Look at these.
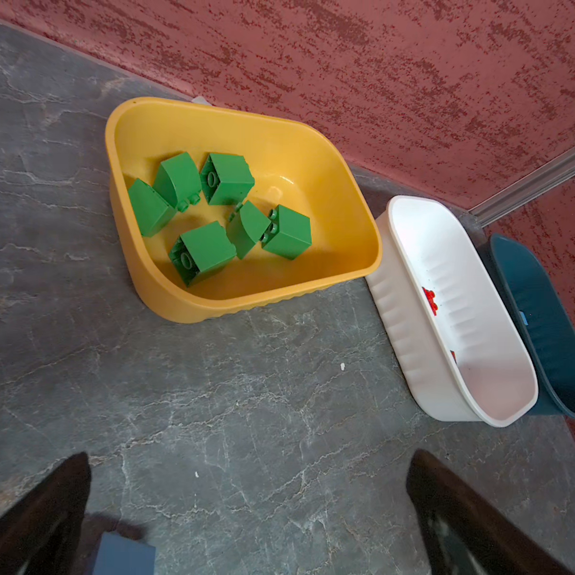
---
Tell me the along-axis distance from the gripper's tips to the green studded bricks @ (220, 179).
24.0 cm

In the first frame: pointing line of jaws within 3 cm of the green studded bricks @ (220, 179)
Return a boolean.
False

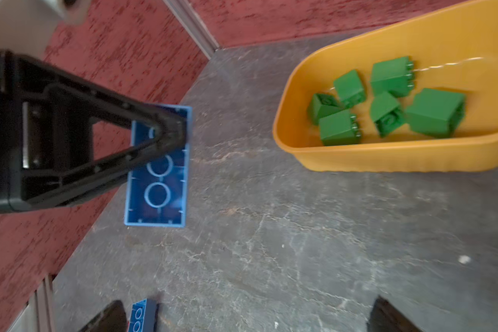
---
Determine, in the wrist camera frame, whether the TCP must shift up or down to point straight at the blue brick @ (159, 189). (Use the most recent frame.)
Up

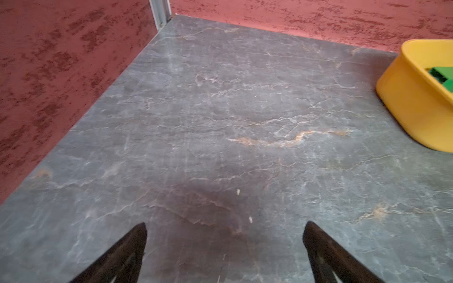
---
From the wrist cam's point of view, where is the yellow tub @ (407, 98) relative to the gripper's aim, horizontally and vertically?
Right 25.7 cm / up 3.8 cm

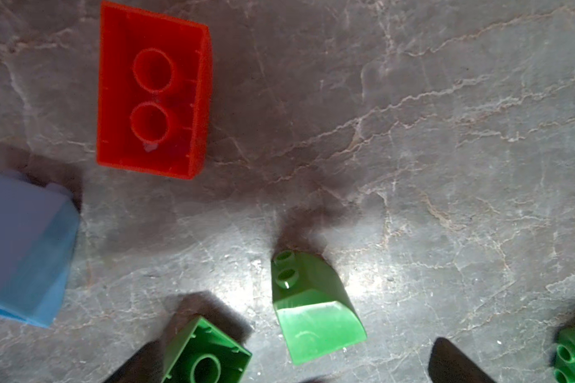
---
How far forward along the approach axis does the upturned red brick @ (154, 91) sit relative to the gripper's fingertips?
4.0 cm

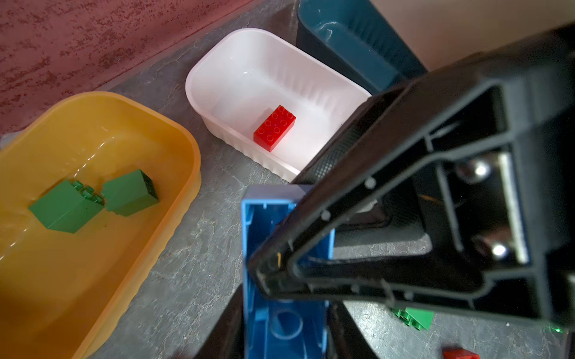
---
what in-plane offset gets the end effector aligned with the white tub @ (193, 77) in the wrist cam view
Left 11.0 cm / up 7.9 cm

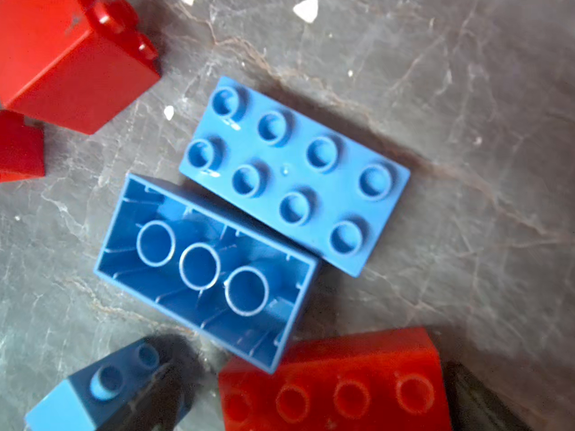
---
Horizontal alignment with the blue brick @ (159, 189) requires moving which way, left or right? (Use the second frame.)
Left

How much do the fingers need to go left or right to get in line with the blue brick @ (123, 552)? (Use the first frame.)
Left 6.6 cm

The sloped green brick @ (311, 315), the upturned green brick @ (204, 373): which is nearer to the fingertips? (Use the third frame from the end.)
The sloped green brick

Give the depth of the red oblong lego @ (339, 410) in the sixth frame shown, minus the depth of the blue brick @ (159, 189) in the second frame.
-6.4 cm

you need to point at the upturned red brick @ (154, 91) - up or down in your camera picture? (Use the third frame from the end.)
Up

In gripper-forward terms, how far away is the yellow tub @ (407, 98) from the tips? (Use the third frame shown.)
15.8 cm

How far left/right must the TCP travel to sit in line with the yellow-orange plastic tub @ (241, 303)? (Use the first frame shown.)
Left 0.3 cm

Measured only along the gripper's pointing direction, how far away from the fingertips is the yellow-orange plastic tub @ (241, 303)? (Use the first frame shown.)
12.3 cm

